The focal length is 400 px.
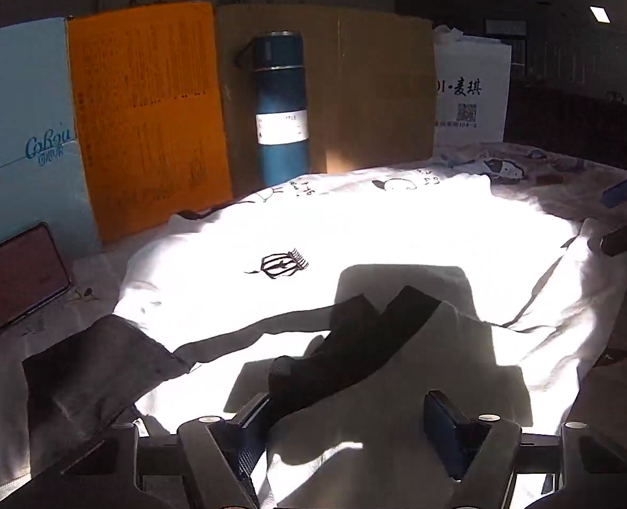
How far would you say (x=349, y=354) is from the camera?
0.640ft

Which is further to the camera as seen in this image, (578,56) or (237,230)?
(578,56)

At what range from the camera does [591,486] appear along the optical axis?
5.2 centimetres

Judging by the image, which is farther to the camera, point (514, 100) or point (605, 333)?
point (514, 100)

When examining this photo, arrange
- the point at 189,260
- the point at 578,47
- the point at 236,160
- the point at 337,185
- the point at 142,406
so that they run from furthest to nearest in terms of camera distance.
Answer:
the point at 578,47 > the point at 236,160 > the point at 337,185 > the point at 189,260 > the point at 142,406

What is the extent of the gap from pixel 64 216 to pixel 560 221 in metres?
0.503

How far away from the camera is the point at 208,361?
0.668ft

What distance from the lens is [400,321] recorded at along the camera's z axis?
0.213 meters

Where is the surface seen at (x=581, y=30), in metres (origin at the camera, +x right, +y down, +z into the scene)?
(3.939, -3.667, 4.425)

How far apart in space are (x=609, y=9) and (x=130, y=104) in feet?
20.753

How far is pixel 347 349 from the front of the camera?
7.79 inches

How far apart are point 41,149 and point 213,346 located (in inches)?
11.21

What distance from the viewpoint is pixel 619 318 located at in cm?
20.6

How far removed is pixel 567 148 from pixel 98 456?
6.231 ft

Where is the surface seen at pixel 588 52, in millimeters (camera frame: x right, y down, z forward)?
(3996, -3254, 4428)

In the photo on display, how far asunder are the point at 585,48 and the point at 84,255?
6.734m

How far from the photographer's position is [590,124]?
1376 millimetres

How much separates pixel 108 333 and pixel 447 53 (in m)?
0.783

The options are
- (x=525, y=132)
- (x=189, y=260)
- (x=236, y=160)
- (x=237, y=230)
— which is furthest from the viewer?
(x=525, y=132)

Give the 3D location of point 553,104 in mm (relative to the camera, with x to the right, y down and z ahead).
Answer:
(1063, -726, 1500)

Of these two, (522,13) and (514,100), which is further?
(522,13)

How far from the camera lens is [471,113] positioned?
796 mm

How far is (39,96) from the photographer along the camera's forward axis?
0.301 meters
